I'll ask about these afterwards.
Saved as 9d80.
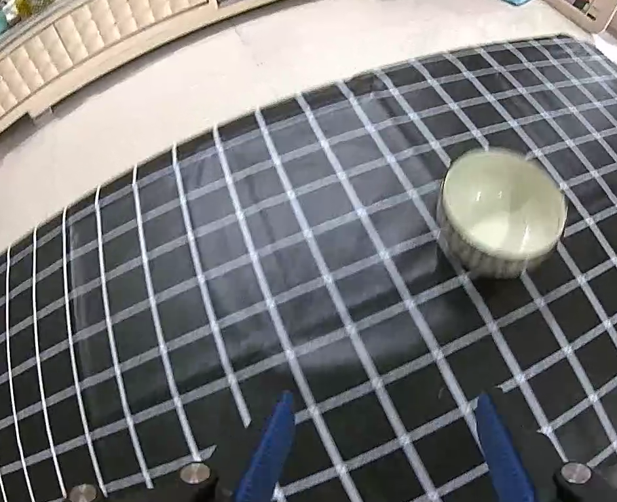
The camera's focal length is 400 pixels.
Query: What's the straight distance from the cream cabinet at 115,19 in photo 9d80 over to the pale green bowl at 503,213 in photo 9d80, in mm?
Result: 1471 millimeters
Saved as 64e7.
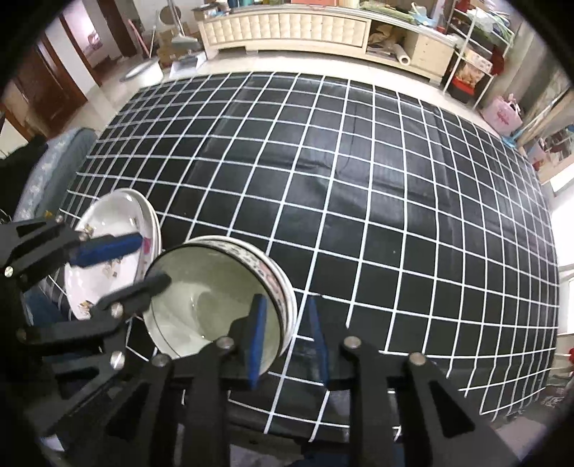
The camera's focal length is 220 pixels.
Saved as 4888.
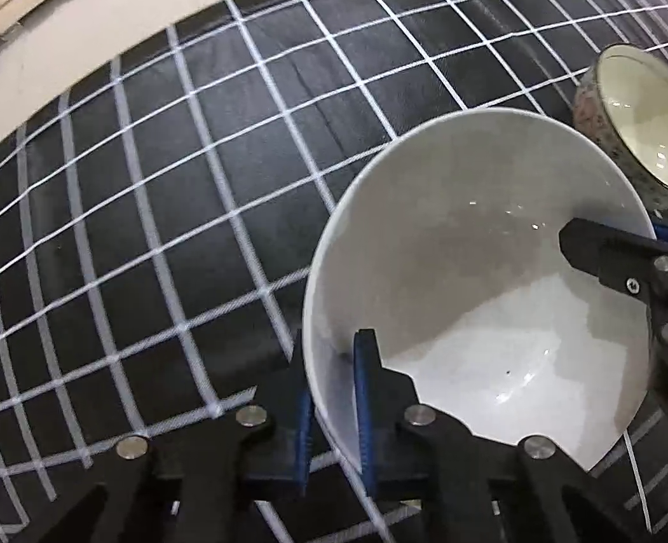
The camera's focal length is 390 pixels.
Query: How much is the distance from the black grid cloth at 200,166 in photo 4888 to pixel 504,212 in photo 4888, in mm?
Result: 174 millimeters
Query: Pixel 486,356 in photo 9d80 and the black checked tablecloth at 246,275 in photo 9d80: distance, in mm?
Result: 211 millimeters
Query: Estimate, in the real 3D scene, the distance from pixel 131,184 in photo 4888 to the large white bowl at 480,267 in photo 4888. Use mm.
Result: 210 millimeters
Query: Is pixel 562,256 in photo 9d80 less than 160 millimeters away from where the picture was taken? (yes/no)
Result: no
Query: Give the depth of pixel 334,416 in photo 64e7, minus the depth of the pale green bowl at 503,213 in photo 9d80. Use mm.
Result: -149 millimeters
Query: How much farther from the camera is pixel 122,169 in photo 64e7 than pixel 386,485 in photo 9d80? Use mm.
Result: 54 millimeters
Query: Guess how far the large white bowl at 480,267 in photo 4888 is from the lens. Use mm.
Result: 141 millimeters
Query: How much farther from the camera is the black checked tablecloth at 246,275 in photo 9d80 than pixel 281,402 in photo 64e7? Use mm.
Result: 155 millimeters
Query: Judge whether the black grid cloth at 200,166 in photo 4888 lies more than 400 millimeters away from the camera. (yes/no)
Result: no
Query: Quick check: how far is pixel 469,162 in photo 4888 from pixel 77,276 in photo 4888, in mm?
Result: 234 millimeters
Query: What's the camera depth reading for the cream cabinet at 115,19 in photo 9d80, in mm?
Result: 1162 millimeters
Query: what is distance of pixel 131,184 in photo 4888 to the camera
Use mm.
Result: 222 millimeters
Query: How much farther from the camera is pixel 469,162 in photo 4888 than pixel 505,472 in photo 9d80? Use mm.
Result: 48 millimeters
